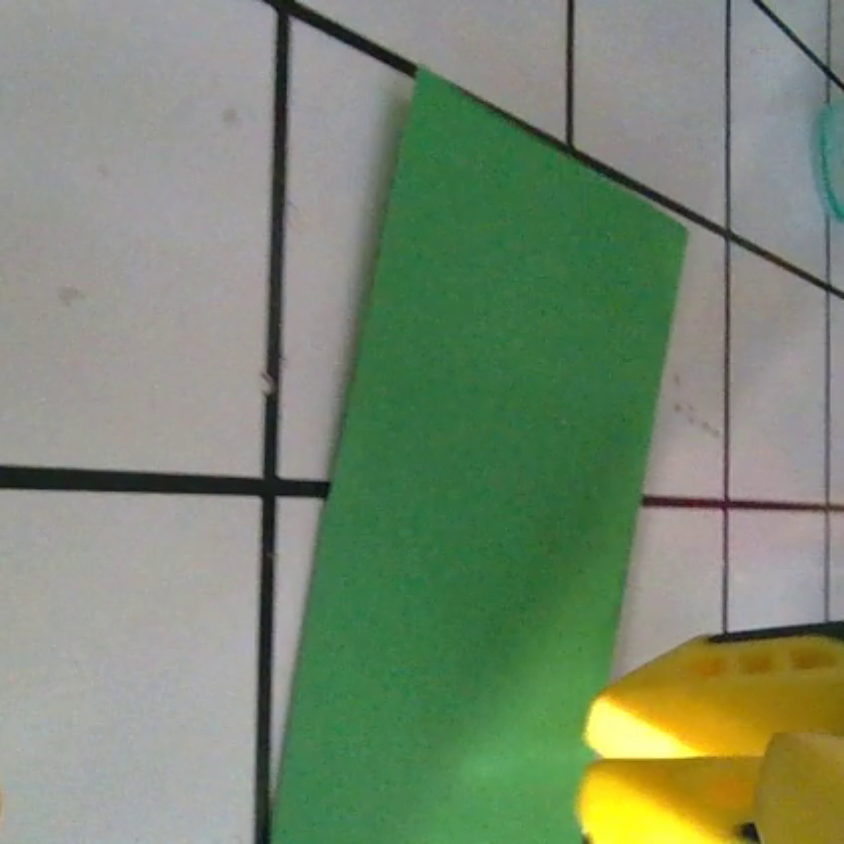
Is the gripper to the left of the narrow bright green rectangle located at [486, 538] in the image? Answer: yep
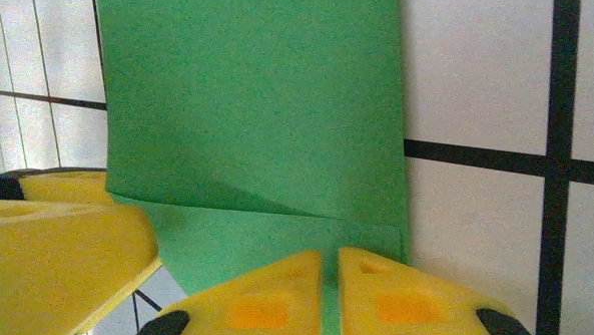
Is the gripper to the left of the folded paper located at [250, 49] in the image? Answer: nope
